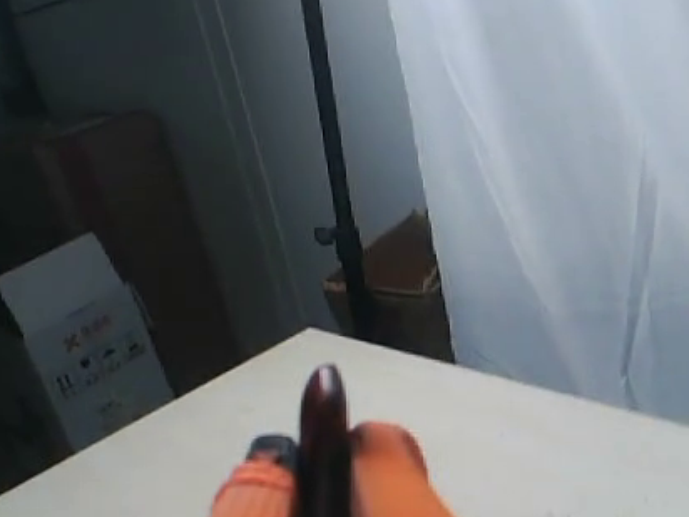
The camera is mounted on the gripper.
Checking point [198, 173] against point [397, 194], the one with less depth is point [397, 194].
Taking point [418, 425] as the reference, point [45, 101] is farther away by 1356 millimetres.
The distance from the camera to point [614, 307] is 686 millimetres.
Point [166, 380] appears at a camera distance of 1476 millimetres.
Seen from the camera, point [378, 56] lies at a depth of 1100 millimetres.
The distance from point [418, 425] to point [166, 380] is 958 millimetres.
